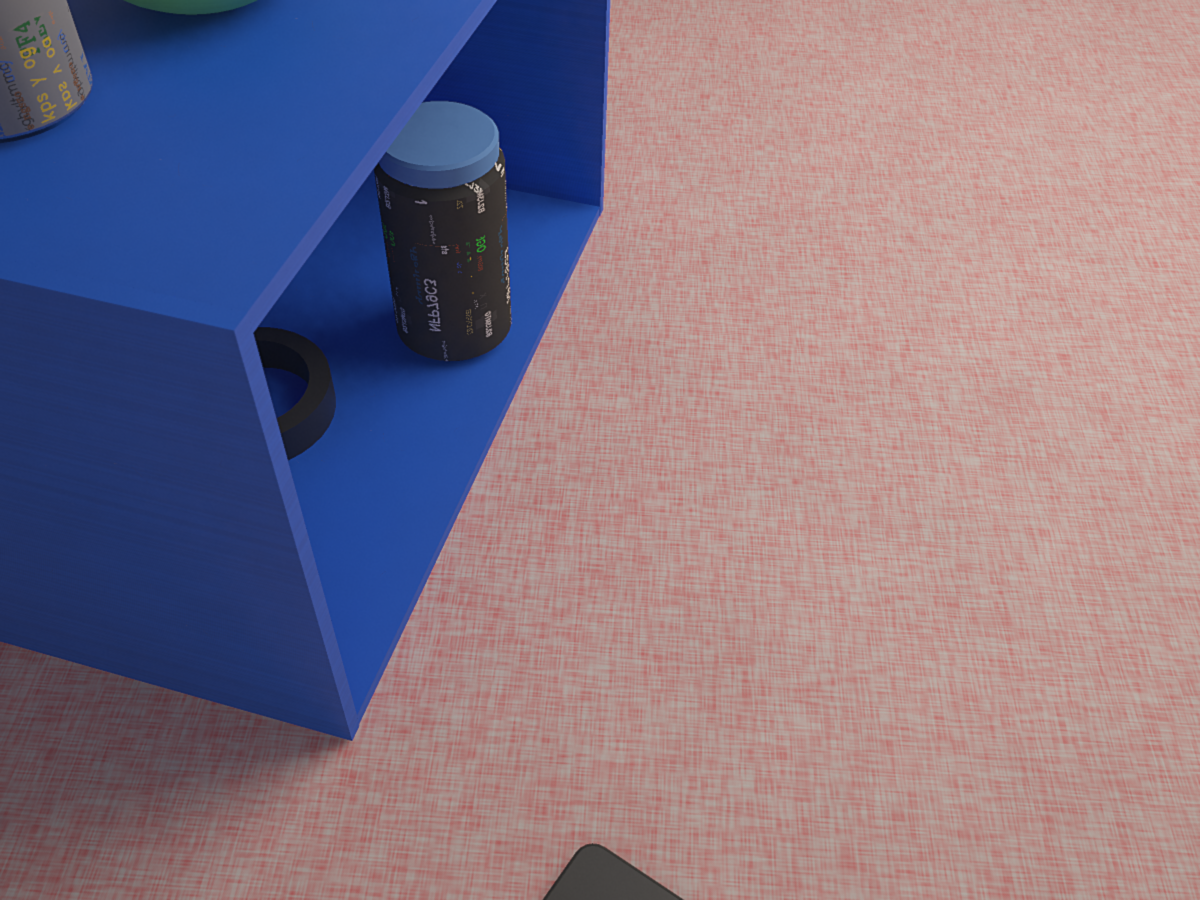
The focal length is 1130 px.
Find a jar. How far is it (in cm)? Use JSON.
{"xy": [446, 232], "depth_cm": 65.2}
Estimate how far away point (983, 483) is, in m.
0.69
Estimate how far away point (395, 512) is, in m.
0.65
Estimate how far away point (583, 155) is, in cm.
82.4
